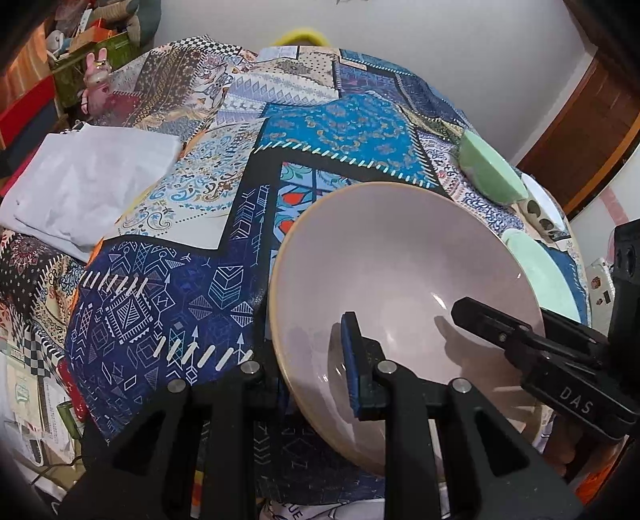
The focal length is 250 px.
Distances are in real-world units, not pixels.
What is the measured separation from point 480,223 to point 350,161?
0.499ft

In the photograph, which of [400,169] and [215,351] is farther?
[400,169]

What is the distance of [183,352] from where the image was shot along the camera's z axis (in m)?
0.109

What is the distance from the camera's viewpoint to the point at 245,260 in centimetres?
14.9

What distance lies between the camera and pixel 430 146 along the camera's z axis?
1.052ft

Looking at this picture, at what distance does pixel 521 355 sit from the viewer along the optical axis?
85 millimetres

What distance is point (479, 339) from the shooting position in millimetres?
132

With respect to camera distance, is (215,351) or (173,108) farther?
(173,108)

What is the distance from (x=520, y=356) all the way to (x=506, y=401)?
0.104ft

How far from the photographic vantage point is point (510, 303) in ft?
0.412

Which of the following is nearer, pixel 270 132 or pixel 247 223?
pixel 247 223

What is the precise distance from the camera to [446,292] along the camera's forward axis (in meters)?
0.153

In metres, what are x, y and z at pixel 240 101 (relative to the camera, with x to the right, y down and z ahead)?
(-0.152, -0.299, 0.381)

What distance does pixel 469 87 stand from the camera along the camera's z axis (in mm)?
1200

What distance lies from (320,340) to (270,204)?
11.2 centimetres

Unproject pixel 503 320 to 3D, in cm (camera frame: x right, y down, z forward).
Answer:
(10.1, 3.4, 10.5)

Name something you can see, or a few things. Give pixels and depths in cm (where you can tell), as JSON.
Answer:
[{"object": "folded white cloth", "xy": [88, 180]}, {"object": "patchwork-covered table", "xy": [168, 312], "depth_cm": 11.8}, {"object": "large pale pink bowl", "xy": [400, 260], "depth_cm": 15.4}, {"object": "mint green plate", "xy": [548, 275]}, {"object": "mint green bowl", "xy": [492, 171], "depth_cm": 24.8}]

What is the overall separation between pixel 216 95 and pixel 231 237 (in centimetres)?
59.4
